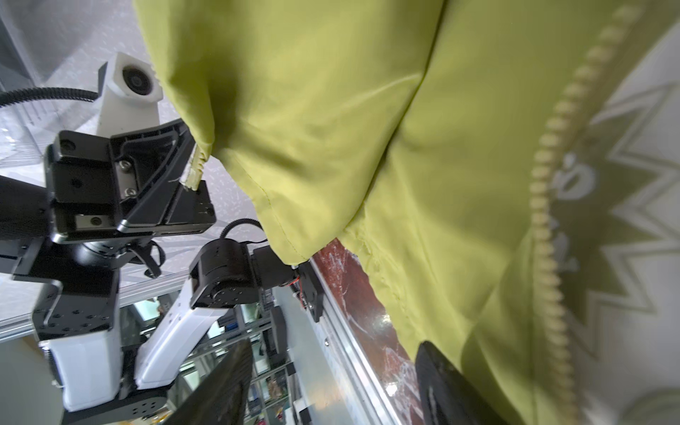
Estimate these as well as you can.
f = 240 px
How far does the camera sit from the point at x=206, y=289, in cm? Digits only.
30.3
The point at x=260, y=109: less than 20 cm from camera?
yes
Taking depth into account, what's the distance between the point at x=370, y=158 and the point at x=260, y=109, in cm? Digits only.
6.0
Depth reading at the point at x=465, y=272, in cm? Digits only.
10.2
